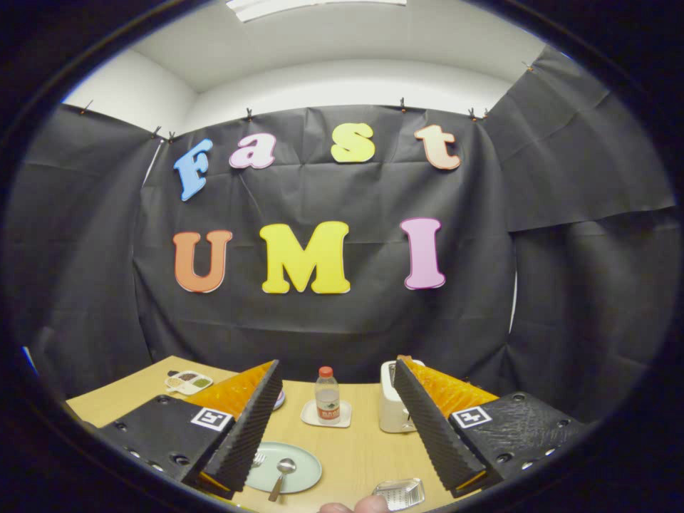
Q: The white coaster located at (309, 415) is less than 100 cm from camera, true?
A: yes
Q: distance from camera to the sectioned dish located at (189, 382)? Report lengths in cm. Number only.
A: 54.9
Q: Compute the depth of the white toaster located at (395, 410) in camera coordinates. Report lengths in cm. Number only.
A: 38.1
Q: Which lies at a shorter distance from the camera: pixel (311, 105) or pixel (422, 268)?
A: pixel (422, 268)
